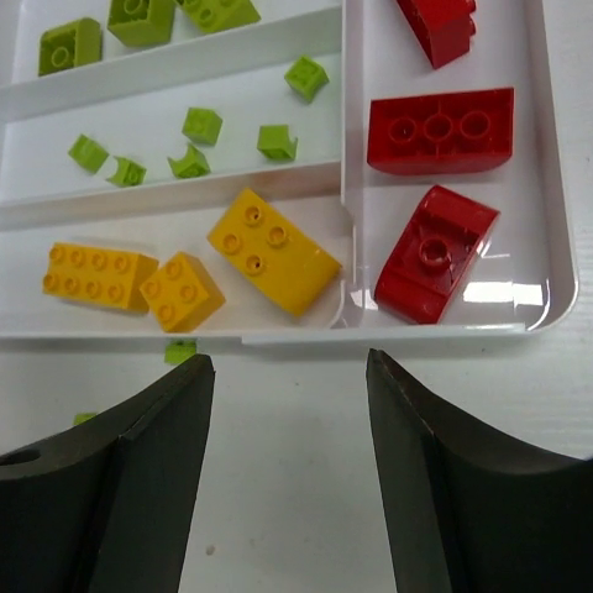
### If the wrist camera were aimed at the yellow brick at <277, 258>, which way should it pan to aim at the tiny green lego at <69, 46>, right or left?
left

### Going from the bottom of the image toward the top, which do you get to later: the yellow brick at <277, 258> or the tiny green lego at <69, 46>?
the tiny green lego

### If the picture were mirrored vertically, on which side of the tiny green lego at <69, 46> would the lime green brick at <308, 77> show up, right or left?
right

### If the photo were flipped upside down, which of the yellow brick at <277, 258> or the lime green brick at <308, 77> would end up nearer the bottom edge?
the lime green brick

